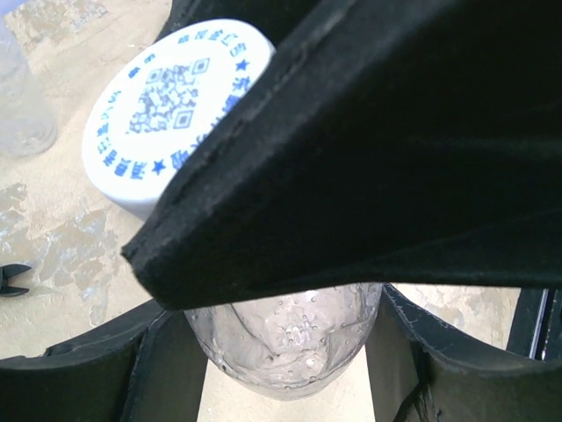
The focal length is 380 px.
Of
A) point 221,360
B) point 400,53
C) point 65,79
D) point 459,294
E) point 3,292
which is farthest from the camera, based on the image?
point 65,79

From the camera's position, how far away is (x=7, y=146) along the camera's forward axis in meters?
0.391

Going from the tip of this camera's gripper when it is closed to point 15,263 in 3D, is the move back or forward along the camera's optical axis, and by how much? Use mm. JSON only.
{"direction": "forward", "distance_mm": 217}

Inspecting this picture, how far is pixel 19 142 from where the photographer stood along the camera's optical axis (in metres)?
0.392

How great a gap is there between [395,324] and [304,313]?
2.2 centimetres

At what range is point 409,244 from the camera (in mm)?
49

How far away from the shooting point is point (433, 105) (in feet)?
0.114

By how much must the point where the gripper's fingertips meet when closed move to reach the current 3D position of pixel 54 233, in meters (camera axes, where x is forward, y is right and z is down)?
(0.232, -0.223, -0.003)

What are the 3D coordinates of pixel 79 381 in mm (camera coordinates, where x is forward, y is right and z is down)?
(60, -31, 26)

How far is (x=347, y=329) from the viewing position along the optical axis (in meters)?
0.094

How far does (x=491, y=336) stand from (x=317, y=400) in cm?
20.1

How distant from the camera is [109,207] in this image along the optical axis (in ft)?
1.305

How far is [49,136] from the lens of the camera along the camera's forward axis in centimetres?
41.1

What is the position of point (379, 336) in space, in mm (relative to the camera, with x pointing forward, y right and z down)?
(103, 27, 35)

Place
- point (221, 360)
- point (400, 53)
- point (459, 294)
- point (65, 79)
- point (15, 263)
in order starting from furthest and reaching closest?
1. point (65, 79)
2. point (459, 294)
3. point (15, 263)
4. point (221, 360)
5. point (400, 53)

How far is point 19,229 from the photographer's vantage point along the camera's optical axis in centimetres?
37.9

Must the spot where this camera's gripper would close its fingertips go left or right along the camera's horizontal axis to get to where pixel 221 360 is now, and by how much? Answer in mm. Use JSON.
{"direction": "left", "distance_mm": 20}

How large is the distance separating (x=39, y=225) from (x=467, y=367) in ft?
1.376

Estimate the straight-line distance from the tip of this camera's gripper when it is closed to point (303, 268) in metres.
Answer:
0.101

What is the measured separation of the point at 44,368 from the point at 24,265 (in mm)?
374

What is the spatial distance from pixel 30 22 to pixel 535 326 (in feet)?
2.295

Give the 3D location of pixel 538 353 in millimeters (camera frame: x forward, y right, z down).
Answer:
(385, 277, 154)

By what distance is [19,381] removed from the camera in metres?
0.048

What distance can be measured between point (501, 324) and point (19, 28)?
2.174 ft

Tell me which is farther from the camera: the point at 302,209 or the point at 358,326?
the point at 358,326

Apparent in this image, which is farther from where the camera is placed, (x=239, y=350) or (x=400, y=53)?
(x=239, y=350)
